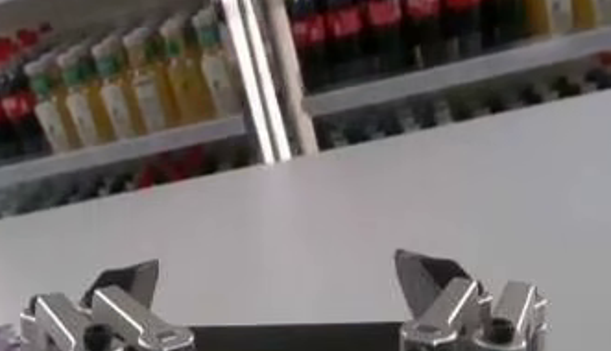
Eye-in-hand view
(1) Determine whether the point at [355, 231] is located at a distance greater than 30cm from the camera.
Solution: yes
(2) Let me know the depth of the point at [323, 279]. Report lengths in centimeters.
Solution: 41.3cm
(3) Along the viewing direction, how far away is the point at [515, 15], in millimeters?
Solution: 1076mm
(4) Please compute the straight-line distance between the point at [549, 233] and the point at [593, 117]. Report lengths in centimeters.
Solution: 21.1cm
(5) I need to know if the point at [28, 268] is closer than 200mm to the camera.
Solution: no
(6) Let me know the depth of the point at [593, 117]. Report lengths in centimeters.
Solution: 57.0cm
